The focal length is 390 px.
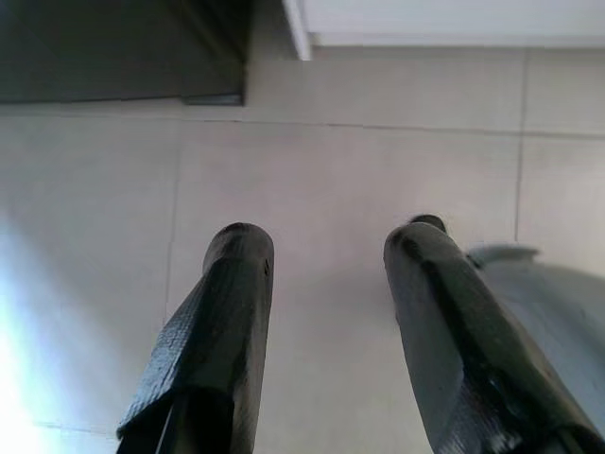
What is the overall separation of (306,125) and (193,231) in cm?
25.7

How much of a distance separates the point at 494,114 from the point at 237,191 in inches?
16.54

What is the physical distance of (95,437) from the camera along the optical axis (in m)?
0.666

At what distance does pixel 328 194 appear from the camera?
2.035 feet

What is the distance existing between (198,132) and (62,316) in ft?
1.329

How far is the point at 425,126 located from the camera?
60.2 cm

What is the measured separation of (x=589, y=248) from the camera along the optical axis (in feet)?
1.910

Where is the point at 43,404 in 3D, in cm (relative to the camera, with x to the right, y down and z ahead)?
(-45.6, 30.9, 67.3)

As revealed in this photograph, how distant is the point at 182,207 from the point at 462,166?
1.496 feet

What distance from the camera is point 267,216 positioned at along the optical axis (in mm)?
631

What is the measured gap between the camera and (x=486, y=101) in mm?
594

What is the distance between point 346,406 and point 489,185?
40.9cm

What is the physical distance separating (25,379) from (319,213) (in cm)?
59.2

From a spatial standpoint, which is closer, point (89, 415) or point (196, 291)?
point (196, 291)

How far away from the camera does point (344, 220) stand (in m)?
0.618

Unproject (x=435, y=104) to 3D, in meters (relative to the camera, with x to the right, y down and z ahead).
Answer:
(0.201, -0.189, 0.601)

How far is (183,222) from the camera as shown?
0.653m

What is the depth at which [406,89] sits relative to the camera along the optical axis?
604 mm

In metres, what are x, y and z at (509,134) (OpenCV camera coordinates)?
(0.312, -0.141, 0.592)

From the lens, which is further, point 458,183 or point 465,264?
point 458,183
